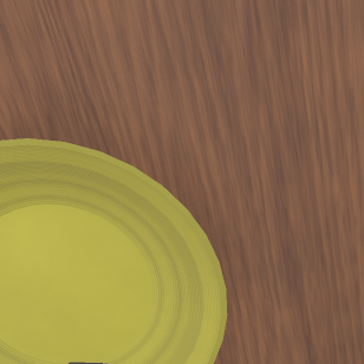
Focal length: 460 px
The spot at x=248, y=340 and the spot at x=226, y=89 differ in depth, and the closer of them is the spot at x=226, y=89.
Measured point to point, the plate seen at x=46, y=282 and the spot at x=213, y=153 are 0.12 m apart.
The camera sees the plate seen at x=46, y=282 at a depth of 0.25 m.
The spot at x=213, y=153 appears at a camera distance of 0.23 m.
The image puts the spot at x=212, y=18 at a depth of 0.21 m.
The distance of the spot at x=89, y=113 from the spot at x=226, y=89 is about 0.07 m.
The distance between the lens and the spot at x=89, y=113 is 0.22 m.
